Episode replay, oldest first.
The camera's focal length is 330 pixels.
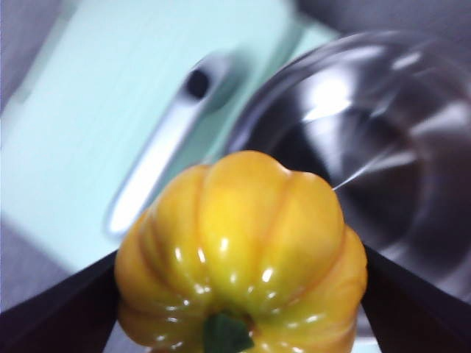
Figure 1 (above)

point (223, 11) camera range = 232 millimeters
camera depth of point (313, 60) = 191 millimeters
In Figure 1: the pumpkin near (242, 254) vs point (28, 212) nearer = the pumpkin near (242, 254)
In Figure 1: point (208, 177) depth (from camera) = 97 millimeters
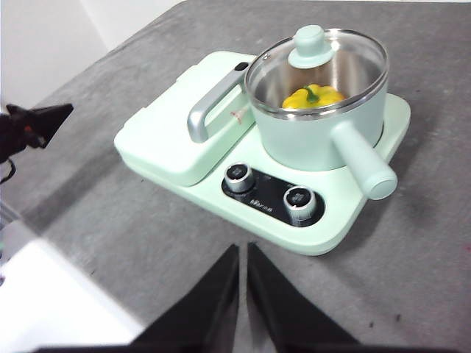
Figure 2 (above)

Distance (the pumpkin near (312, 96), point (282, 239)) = 173 millimeters
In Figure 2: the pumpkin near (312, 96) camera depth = 395 millimeters
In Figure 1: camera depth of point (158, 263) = 88 millimeters
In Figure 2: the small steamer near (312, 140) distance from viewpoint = 355 millimeters
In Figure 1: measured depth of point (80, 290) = 90 millimeters
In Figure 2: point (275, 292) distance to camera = 86 millimeters
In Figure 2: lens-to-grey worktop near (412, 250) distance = 357 millimeters
